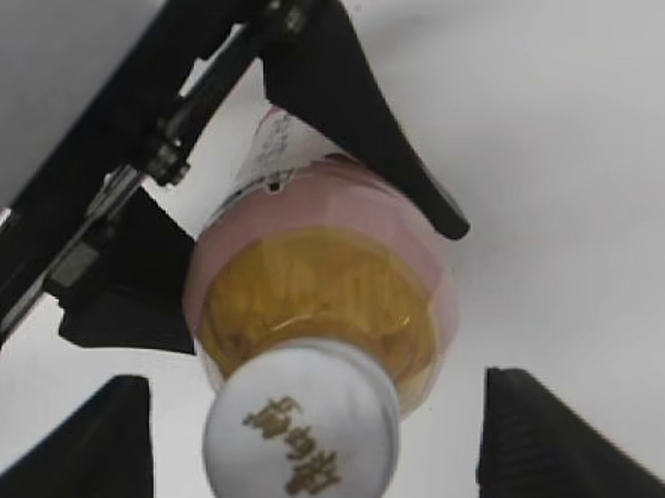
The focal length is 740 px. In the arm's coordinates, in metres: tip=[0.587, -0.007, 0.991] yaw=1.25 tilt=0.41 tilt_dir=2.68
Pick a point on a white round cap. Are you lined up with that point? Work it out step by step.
White round cap: at (303, 423)
Where the gripper would land: (321, 429)
Gap right in the image ~ -0.003 m
Gap up in the image ~ 0.002 m
Image right, in the arm's axes = (cos(yaw), sin(yaw)) = (cos(1.25), sin(1.25)) = (0.315, 0.949)
Image up, in the arm's axes = (-sin(yaw), cos(yaw)) = (-0.949, 0.315)
Move = gap right * image right + gap up * image up = -0.003 * (0.315, 0.949) + 0.002 * (-0.949, 0.315) = (-0.003, -0.002) m
Goal = tip + move = (0.587, -0.007) + (-0.003, -0.002) = (0.584, -0.009) m
Length of the move = sqrt((-0.003)**2 + (-0.002)**2) = 0.004 m
Lined up (within 0.02 m)? 0.004 < 0.02, so yes
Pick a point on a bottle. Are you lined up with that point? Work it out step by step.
Bottle: at (319, 294)
Where the gripper would land: (321, 429)
Gap right in the image ~ 0.003 m
Gap up in the image ~ 0.021 m
Image right, in the arm's axes = (cos(yaw), sin(yaw)) = (cos(1.25), sin(1.25)) = (0.315, 0.949)
Image up, in the arm's axes = (-sin(yaw), cos(yaw)) = (-0.949, 0.315)
Move = gap right * image right + gap up * image up = 0.003 * (0.315, 0.949) + 0.021 * (-0.949, 0.315) = (-0.019, 0.009) m
Goal = tip + move = (0.587, -0.007) + (-0.019, 0.009) = (0.568, 0.002) m
Length of the move = sqrt((-0.019)**2 + 0.009**2) = 0.021 m
Lined up (within 0.02 m)? 0.021 >= 0.02, so no
